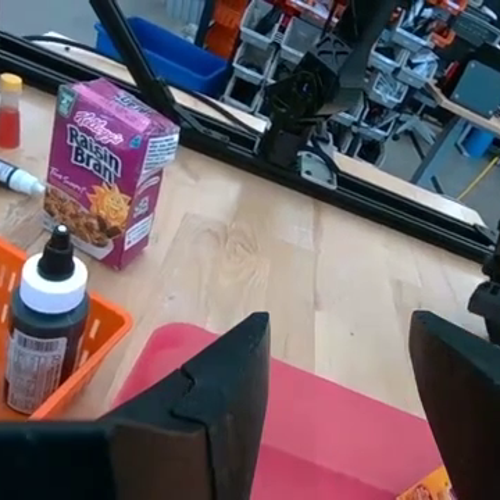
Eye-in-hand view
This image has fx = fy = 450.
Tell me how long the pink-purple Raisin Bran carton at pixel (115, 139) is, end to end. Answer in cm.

12.2 cm

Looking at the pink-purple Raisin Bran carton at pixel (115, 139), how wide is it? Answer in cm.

7.8 cm

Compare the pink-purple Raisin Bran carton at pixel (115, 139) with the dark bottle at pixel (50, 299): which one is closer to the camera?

the dark bottle

